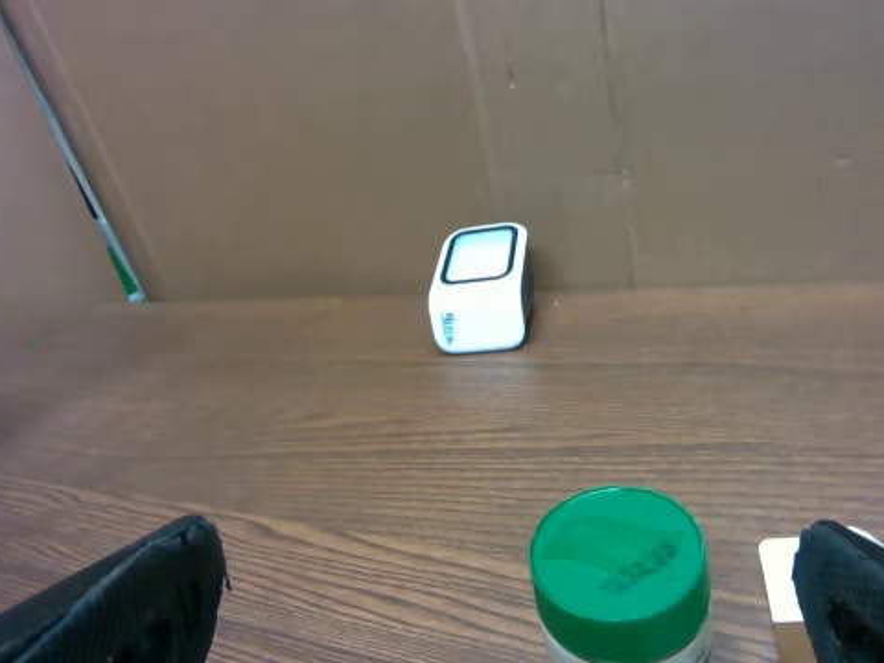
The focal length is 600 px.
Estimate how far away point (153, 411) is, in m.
0.590
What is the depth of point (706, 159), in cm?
55.2
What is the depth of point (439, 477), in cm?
41.1
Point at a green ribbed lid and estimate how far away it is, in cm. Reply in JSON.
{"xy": [619, 553], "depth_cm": 21.9}
